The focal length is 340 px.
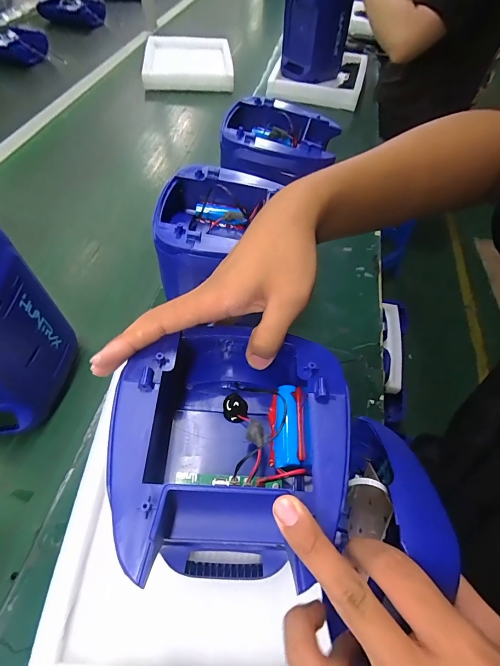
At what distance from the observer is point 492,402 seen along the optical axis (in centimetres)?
30.2

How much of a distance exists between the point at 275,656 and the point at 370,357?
404 mm

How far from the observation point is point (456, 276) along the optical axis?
1.57m

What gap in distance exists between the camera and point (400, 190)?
0.32 m

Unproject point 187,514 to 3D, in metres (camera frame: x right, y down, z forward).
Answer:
(-0.040, 0.118, 0.209)

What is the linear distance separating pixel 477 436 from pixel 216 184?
40.8 centimetres

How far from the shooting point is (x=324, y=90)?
43.26 inches

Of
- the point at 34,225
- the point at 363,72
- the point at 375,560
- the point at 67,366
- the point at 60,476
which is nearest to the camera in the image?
the point at 375,560

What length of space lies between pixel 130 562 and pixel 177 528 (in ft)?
0.12

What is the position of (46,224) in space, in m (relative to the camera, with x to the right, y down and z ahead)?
(-0.465, -0.243, 0.794)

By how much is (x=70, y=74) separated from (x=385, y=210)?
160.2 centimetres

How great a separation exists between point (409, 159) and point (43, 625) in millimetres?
528

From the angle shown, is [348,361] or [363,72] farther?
[363,72]

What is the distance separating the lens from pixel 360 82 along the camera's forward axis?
1.27 m

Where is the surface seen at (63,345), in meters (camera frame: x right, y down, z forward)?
(-0.261, 0.020, 0.473)

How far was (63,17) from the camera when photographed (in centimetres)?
157.9

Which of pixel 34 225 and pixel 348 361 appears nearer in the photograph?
pixel 348 361

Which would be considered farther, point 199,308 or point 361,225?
point 361,225

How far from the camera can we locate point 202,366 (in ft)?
0.98

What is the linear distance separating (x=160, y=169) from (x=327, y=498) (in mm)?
952

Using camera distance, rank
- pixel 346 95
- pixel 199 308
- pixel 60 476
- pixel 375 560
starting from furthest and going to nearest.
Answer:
pixel 346 95, pixel 60 476, pixel 199 308, pixel 375 560

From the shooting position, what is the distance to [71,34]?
1654 mm

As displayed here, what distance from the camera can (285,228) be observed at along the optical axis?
0.24 meters
